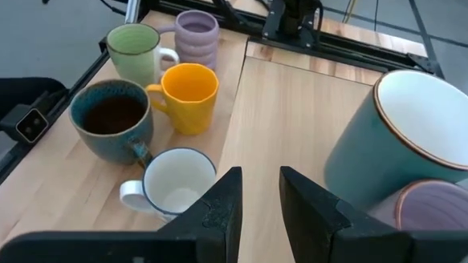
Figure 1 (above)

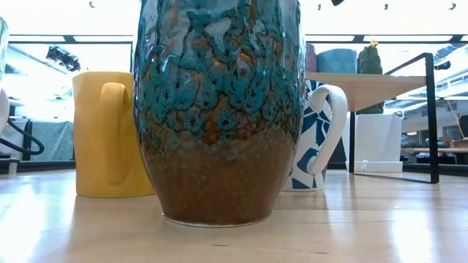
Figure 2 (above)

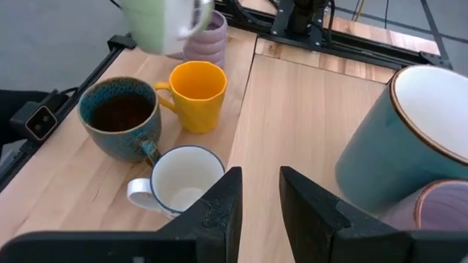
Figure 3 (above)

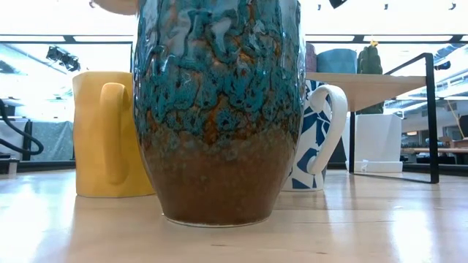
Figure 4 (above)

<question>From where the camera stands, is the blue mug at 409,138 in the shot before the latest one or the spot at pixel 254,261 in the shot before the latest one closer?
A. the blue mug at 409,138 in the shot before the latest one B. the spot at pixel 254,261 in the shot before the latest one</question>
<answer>A</answer>
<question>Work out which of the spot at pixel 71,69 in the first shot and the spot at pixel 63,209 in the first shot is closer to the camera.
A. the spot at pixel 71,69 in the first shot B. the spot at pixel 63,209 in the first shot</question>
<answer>B</answer>
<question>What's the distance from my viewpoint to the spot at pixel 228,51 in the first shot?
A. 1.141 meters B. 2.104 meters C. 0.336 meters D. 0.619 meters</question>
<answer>D</answer>
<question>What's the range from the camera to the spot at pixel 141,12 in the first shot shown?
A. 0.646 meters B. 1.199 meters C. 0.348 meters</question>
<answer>A</answer>
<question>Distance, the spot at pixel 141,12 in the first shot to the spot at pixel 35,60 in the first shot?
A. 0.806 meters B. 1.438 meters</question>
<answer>B</answer>
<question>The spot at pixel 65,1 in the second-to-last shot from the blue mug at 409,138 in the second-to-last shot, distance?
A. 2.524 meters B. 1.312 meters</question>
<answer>A</answer>
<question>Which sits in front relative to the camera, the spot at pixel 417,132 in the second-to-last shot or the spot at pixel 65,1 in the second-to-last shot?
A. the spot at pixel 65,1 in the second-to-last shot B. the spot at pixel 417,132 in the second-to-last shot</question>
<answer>B</answer>
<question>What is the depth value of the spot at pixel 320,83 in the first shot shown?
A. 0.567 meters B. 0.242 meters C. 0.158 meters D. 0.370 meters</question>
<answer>D</answer>
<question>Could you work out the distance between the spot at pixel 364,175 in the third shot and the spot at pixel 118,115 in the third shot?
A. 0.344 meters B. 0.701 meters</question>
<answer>A</answer>
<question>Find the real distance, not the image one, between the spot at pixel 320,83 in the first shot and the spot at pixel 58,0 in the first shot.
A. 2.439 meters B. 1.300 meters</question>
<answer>A</answer>
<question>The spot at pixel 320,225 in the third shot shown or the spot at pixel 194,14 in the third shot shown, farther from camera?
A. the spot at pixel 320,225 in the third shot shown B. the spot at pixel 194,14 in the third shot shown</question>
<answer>B</answer>
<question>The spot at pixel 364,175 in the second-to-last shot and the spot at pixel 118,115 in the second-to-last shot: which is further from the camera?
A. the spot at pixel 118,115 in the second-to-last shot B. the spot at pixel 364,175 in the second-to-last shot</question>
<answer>A</answer>
